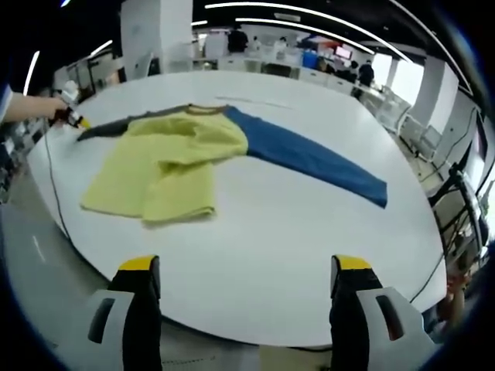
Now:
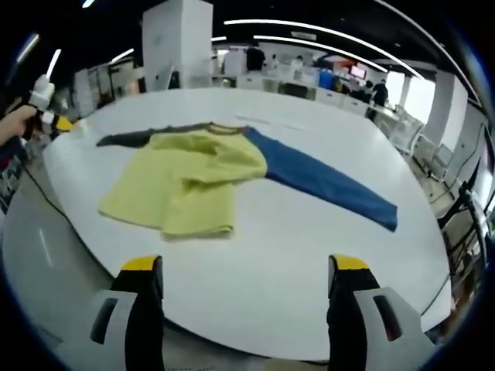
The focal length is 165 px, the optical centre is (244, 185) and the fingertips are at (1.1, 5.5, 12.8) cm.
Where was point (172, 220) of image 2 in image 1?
[152, 207]
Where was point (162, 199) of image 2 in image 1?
[142, 185]
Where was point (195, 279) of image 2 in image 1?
[179, 267]
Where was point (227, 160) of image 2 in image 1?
[206, 140]
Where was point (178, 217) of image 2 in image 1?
[158, 203]
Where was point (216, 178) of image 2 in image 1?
[196, 159]
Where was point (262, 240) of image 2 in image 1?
[246, 221]
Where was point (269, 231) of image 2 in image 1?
[252, 210]
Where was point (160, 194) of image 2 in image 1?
[139, 181]
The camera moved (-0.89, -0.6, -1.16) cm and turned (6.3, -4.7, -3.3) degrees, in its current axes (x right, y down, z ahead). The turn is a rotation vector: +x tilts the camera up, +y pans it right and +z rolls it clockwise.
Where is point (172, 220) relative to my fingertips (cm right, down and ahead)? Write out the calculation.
Same point in image 1: (152, 207)
Lens distortion: too large to triangulate
Depth by eye: about 22.3 cm
Right of the camera: about -10.6 cm
Down from the camera: about 5.2 cm
Offset = (right, down, depth) - fingertips = (-10.6, 5.2, 22.3) - (1.1, 5.5, 12.8) = (-11.7, -0.3, 9.5) cm
If I closed now, would that point be between the fingertips? no
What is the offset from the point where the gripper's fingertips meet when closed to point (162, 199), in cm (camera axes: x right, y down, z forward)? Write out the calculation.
Same point in image 1: (142, 185)
Lens distortion: too large to triangulate
Depth by eye: about 25.6 cm
Right of the camera: about -14.0 cm
Down from the camera: about 2.3 cm
Offset = (right, down, depth) - fingertips = (-14.0, 2.3, 25.6) - (1.1, 5.5, 12.8) = (-15.1, -3.2, 12.8) cm
If I closed now, would that point be between the fingertips? no
